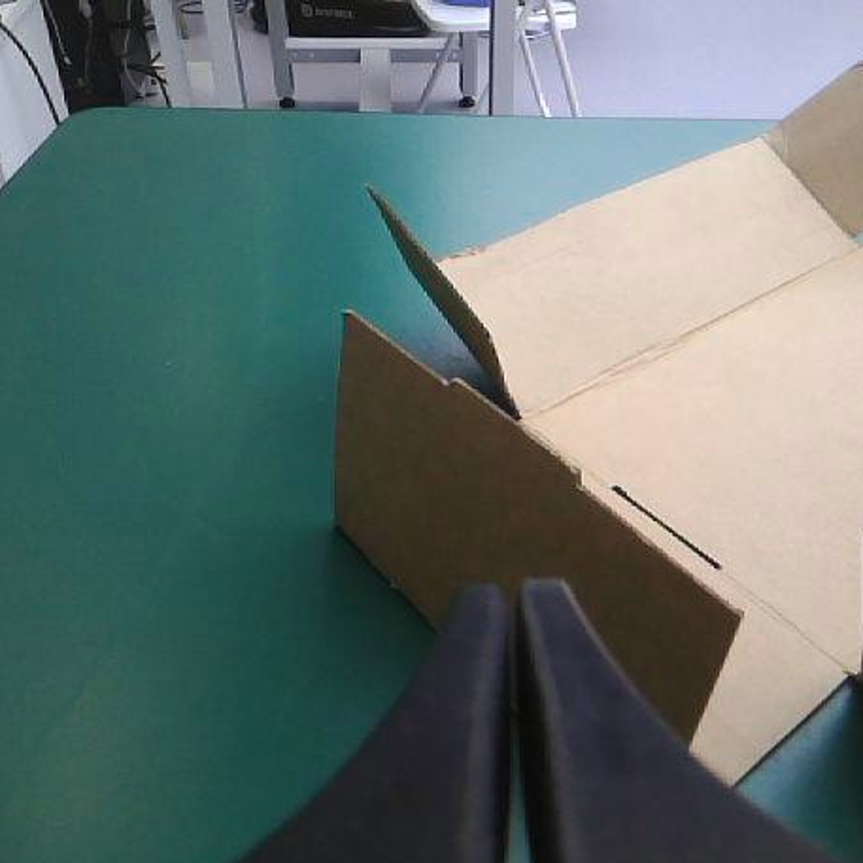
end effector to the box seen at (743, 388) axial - 34.5 cm.
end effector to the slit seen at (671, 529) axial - 24.7 cm.
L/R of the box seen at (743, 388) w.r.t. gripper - Right.
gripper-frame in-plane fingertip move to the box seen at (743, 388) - Right by 12.4 cm and down by 8.7 cm.
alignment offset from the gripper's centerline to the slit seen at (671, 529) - Right by 7.2 cm and down by 11.6 cm.
